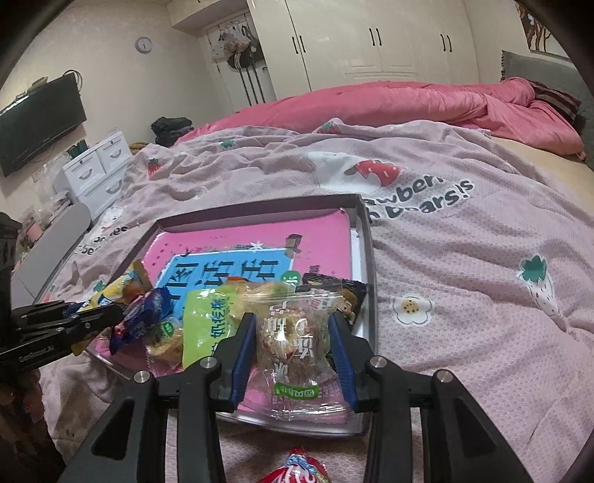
Question: How far into the scene is the point at (170, 162), counting from the camera?
Answer: About 54 cm

Question: Need depth of the point at (168, 169) from the camera.
Answer: About 53 cm

Question: For this image, determine the depth of the point at (286, 335).
Answer: About 11 cm

Question: depth check: the point at (461, 266) beyond the point at (304, 85)? Write 1 for yes and 0 for no.
Answer: 0

Question: Where along the depth axis is the point at (234, 303), counting from the camera?
Answer: About 14 cm

Question: What is the distance between the camera and the point at (262, 256)?
Answer: About 24 cm

